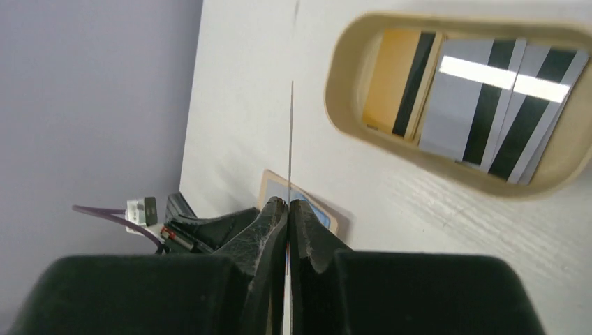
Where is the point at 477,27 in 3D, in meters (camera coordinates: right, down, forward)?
(0.119, -0.090, 0.193)

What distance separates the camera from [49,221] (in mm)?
611

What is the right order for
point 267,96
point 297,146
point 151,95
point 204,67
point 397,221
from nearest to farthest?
point 397,221, point 297,146, point 267,96, point 204,67, point 151,95

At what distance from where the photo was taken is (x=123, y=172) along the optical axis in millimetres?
660

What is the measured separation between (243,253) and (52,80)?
617 millimetres

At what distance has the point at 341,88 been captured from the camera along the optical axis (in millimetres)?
284

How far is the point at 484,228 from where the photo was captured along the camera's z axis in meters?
0.23

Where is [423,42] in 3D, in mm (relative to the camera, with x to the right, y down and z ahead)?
(103, -98, 237)

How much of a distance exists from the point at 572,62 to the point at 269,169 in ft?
1.07

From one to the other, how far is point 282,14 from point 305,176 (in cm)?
20.5

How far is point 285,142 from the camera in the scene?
1.287 feet

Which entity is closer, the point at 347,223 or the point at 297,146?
the point at 347,223

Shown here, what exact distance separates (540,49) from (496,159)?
0.07m

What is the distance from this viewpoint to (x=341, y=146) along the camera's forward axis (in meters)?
0.32

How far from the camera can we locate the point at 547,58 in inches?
7.14

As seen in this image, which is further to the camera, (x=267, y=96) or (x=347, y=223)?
(x=267, y=96)

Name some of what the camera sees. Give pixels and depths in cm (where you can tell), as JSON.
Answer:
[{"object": "tray", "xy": [343, 91], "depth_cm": 28.7}, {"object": "card holder", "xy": [317, 213]}]

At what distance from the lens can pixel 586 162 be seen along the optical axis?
0.17 meters
